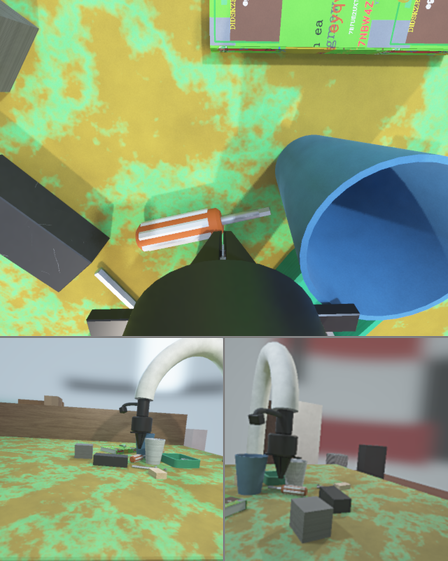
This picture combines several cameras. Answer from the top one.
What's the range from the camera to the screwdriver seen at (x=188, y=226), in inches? 7.5 in
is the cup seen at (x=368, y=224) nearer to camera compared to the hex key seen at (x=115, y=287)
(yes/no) yes
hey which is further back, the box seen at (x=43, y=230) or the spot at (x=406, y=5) the box seen at (x=43, y=230)
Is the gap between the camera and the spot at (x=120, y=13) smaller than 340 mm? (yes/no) yes
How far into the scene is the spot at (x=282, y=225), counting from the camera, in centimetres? 22.0 cm
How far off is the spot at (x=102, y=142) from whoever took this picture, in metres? 0.192 m
